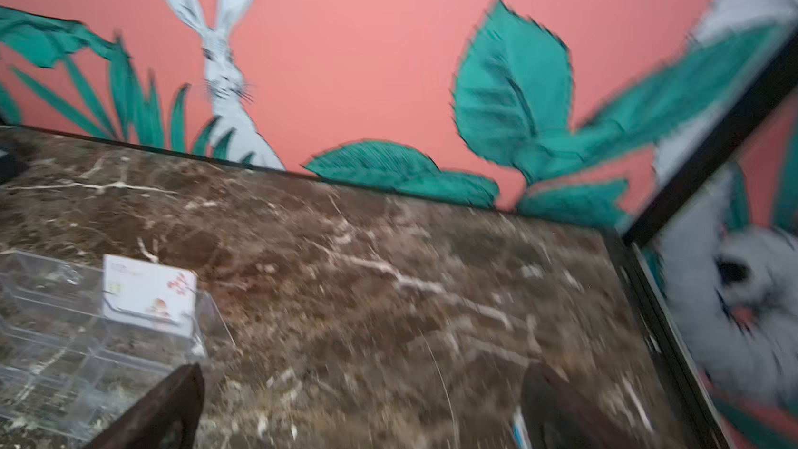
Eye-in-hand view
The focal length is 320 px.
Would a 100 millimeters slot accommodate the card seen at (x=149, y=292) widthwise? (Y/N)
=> Y
